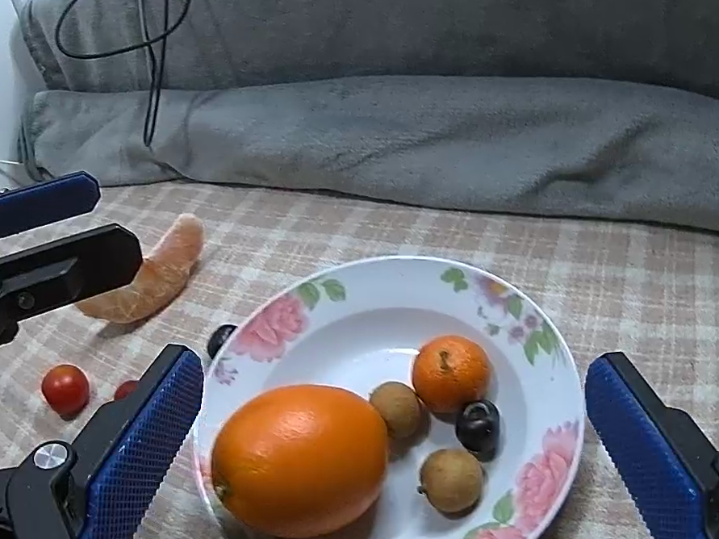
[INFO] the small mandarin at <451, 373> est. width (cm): 3.7
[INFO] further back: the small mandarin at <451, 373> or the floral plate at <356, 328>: floral plate
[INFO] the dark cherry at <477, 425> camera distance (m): 0.198
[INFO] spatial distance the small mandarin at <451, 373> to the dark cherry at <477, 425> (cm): 2.6
